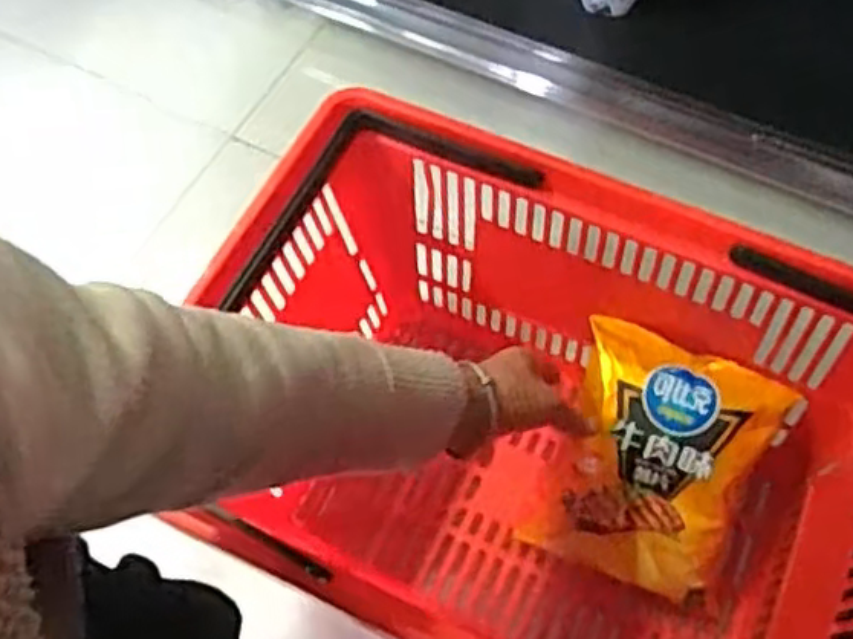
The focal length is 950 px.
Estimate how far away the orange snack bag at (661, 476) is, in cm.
73.5
